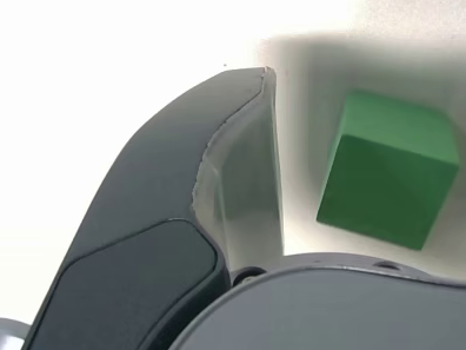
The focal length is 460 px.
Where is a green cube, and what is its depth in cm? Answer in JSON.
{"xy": [394, 158], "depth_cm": 15.6}
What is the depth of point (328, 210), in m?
0.171
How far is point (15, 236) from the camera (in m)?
0.281
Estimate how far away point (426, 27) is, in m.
0.170
